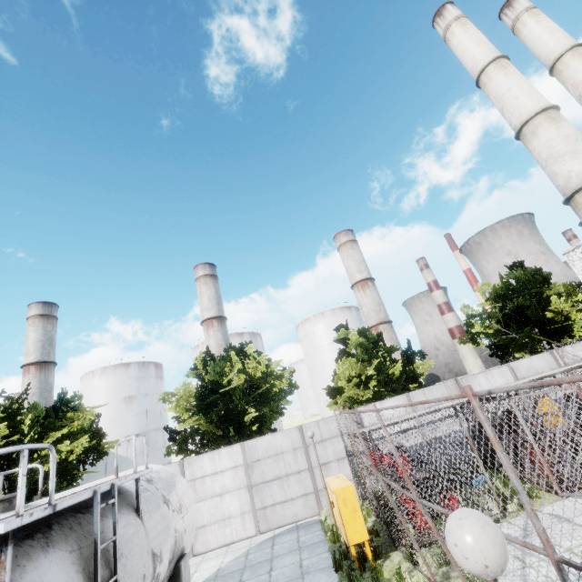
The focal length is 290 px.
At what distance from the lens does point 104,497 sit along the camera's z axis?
5.93 m

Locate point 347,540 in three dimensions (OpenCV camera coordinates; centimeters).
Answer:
(154, 676, 788)

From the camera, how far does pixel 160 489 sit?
7.65m

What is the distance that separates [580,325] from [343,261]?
5564cm

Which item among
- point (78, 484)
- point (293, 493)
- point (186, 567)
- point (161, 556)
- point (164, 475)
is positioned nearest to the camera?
point (161, 556)

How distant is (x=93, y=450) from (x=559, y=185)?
33.0m

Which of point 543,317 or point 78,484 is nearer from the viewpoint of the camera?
point 78,484

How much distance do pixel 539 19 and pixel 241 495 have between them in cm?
4193

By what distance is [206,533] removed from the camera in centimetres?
1270

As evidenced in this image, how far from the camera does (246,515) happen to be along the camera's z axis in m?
13.0

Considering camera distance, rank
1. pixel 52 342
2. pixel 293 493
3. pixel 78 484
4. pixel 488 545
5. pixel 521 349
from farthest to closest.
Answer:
pixel 52 342
pixel 521 349
pixel 78 484
pixel 293 493
pixel 488 545

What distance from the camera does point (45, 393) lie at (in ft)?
196

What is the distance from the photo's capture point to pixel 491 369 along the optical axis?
15.5 metres

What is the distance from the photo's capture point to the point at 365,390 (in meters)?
16.2

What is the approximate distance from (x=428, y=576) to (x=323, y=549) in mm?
4013

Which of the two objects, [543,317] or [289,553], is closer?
[289,553]

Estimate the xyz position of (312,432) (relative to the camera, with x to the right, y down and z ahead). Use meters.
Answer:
(0.93, 6.15, 12.66)

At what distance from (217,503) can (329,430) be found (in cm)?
598

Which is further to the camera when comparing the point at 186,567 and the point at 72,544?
the point at 186,567

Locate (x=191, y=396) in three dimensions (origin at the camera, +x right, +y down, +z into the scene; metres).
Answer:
(-5.86, 6.18, 17.12)

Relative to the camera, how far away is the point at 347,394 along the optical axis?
1641cm

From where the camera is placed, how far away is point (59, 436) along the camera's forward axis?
14.5 meters

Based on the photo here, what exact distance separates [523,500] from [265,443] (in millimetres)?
12717
